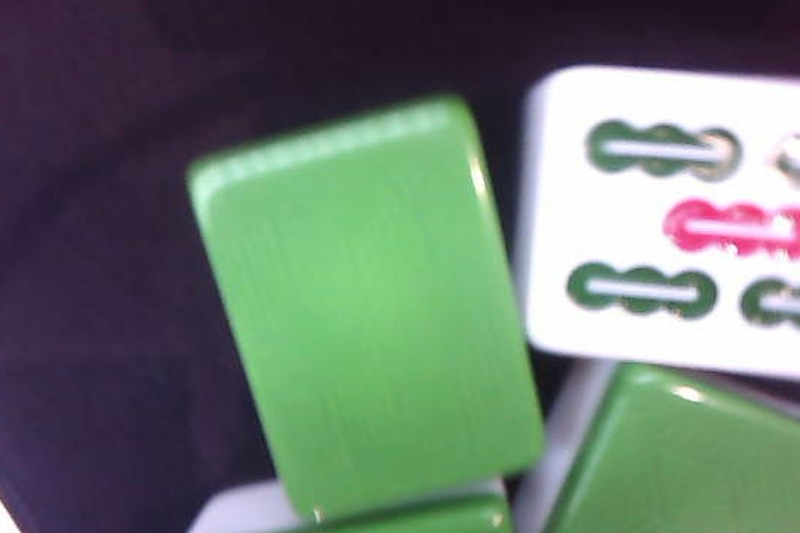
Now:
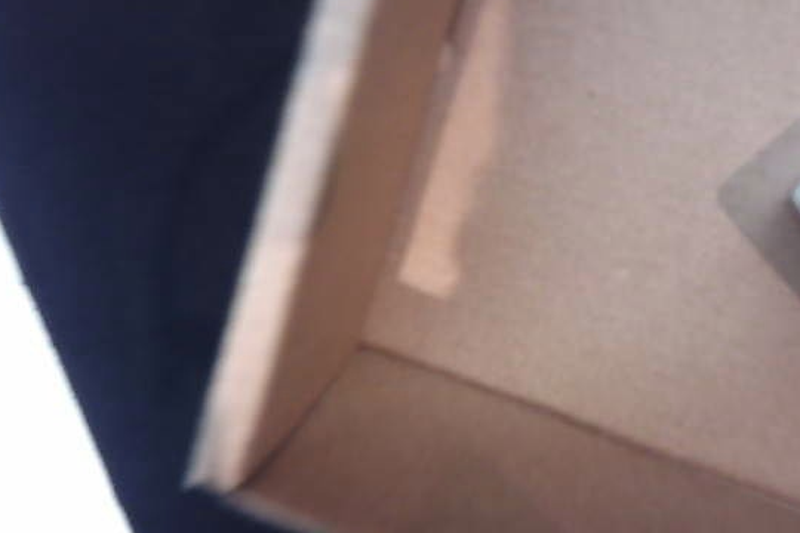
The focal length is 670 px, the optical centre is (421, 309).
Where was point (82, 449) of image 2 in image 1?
out of view
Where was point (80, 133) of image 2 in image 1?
out of view
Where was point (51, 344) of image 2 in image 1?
out of view
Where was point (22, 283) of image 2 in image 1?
out of view
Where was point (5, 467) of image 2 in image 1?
out of view
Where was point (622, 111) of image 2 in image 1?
out of view
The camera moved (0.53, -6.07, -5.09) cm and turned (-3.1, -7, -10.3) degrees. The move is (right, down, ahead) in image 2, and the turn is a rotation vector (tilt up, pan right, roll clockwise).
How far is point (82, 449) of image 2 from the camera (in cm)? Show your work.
Same point in image 1: out of view, so can't triangulate
Depth by eye ≈ 15.9 cm
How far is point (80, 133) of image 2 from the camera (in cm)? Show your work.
Same point in image 1: out of view, so can't triangulate
Depth by eye ≈ 14.0 cm
